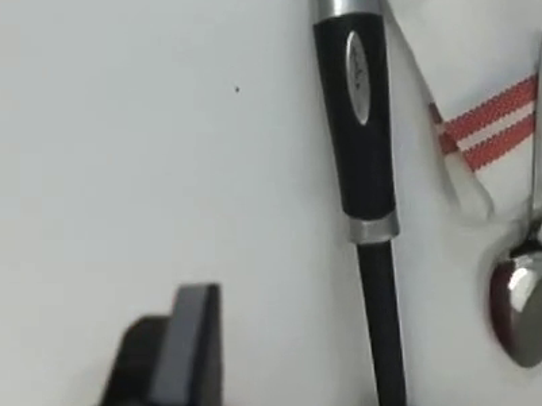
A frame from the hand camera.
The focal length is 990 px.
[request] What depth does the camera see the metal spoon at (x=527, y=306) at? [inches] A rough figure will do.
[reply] 18 inches.
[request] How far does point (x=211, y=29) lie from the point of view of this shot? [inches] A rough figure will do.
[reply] 17 inches.
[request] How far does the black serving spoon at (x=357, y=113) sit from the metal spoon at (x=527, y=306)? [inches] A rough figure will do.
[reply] 5 inches.
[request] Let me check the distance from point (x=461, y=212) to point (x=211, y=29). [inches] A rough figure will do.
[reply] 6 inches.
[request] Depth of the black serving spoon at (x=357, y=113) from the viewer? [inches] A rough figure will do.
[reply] 16 inches.
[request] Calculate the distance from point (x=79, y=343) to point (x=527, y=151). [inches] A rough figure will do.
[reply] 9 inches.
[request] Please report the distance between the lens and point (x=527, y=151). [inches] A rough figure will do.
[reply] 16 inches.
